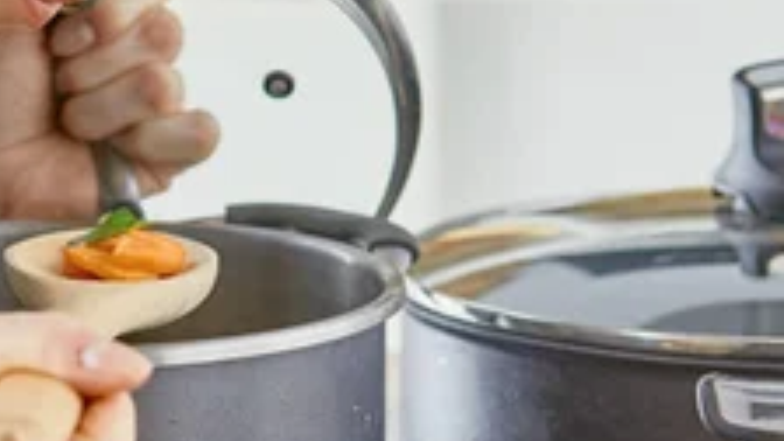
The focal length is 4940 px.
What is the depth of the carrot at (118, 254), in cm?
148.5
